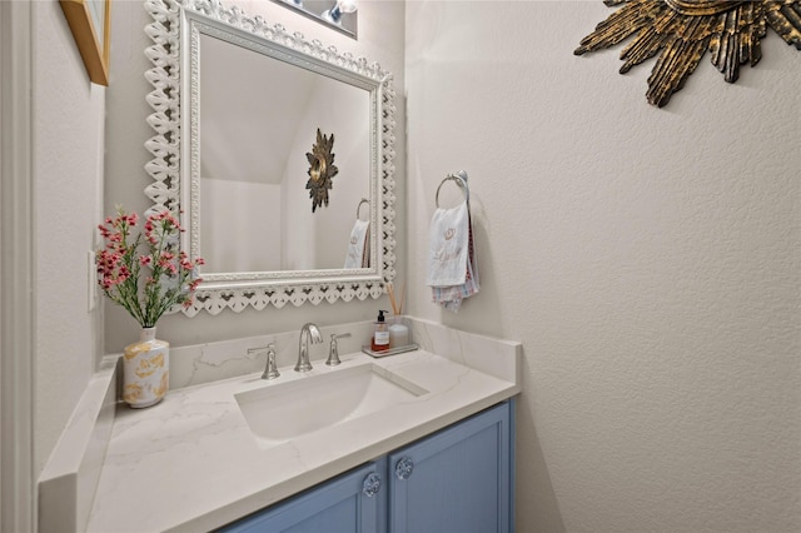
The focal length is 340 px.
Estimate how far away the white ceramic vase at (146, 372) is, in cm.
83.3
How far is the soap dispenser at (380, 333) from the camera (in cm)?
129.6
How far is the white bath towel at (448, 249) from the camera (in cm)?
115.5
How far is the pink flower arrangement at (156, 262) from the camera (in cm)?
86.0
